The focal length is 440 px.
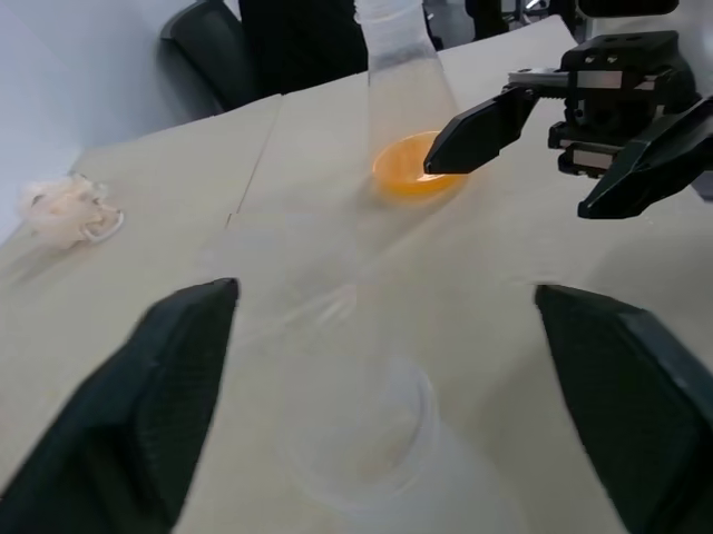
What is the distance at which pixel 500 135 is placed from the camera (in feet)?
0.726

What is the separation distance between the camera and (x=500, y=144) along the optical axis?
0.223 meters

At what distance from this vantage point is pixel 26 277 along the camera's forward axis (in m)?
0.513

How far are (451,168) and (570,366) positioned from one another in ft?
0.455

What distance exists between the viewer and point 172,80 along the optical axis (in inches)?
40.34

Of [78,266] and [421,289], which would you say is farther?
[78,266]

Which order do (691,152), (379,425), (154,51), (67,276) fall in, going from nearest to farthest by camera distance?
1. (691,152)
2. (379,425)
3. (67,276)
4. (154,51)

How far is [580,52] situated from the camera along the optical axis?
19.5 centimetres

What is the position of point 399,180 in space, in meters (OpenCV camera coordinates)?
(0.039, -0.078, 0.393)

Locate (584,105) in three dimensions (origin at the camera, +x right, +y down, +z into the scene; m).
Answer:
(0.108, -0.077, 0.207)

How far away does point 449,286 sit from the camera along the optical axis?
0.994 feet

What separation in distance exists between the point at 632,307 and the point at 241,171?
0.518 m

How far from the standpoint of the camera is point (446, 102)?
370 mm

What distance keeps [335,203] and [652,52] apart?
284mm

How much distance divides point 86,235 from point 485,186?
0.454 metres

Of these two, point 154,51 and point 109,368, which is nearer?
point 109,368

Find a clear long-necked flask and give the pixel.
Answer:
(400, 100)

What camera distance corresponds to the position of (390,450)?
232 mm
